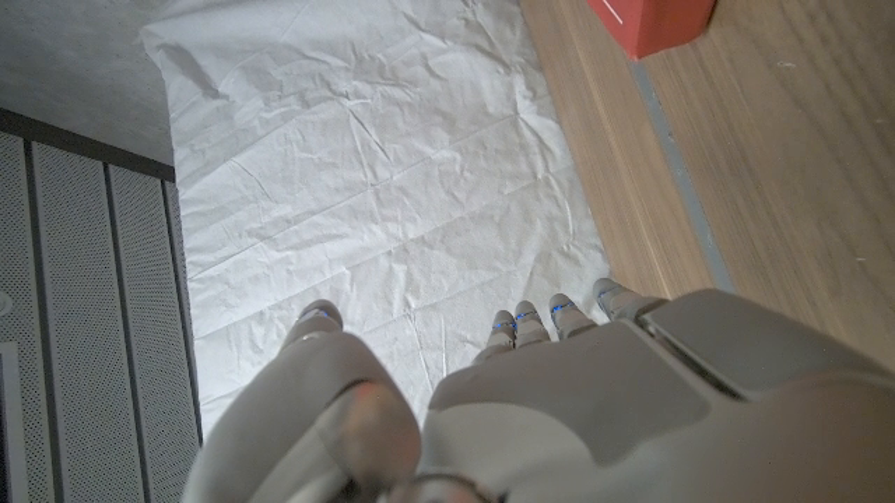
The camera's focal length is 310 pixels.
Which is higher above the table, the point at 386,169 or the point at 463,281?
The point at 386,169.

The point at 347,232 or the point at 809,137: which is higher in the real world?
The point at 347,232.

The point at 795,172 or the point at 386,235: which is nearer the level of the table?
The point at 795,172.

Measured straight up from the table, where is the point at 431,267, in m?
0.275 meters.

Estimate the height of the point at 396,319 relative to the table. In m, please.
0.361 meters.

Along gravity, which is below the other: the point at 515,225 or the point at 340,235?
The point at 515,225.

